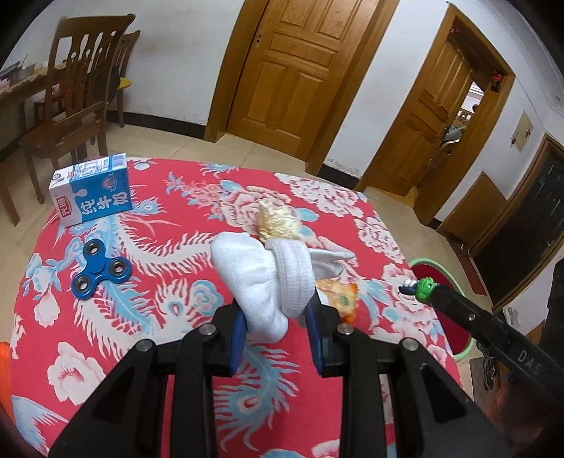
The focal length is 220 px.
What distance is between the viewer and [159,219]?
0.787 ft

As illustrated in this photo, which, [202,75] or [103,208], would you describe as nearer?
[103,208]

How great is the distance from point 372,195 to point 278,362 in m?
2.004

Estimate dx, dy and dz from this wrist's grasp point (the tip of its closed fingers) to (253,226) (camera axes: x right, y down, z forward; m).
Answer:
(-0.034, -0.044, 0.155)

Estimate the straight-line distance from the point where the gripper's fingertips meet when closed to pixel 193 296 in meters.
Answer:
0.105

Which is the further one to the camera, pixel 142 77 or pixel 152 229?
pixel 142 77

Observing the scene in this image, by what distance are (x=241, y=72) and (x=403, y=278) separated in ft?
6.168

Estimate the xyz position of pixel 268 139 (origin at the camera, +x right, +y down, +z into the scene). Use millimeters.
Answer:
(-97, -842, 1818)

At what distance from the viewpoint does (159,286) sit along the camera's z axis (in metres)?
0.184

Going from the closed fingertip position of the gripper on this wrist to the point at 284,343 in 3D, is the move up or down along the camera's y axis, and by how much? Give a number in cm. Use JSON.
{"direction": "down", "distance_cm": 7.0}

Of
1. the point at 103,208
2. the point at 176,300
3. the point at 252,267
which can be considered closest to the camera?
the point at 252,267

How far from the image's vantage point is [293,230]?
0.249 metres

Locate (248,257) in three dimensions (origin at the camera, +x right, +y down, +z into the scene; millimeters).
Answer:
(-15, 11, 100)

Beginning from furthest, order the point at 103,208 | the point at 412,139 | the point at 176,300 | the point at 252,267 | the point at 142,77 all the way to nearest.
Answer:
the point at 412,139, the point at 142,77, the point at 103,208, the point at 176,300, the point at 252,267

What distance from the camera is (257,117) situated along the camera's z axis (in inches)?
66.75

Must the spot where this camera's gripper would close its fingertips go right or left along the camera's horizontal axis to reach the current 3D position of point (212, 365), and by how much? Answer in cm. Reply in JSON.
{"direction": "left", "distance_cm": 2.4}

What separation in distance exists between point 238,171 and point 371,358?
1.176ft

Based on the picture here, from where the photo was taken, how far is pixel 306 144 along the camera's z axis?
5.838 ft

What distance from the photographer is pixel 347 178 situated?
1.735m

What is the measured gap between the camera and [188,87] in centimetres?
130.4

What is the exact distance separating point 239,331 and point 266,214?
0.590 feet

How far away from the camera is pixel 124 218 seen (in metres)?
0.220

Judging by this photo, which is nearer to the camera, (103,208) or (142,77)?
(103,208)

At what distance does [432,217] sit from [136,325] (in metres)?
2.479

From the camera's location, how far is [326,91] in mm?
1441

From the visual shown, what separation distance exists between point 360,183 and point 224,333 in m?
1.878

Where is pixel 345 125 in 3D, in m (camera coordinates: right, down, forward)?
(0.494, -0.807, 1.431)
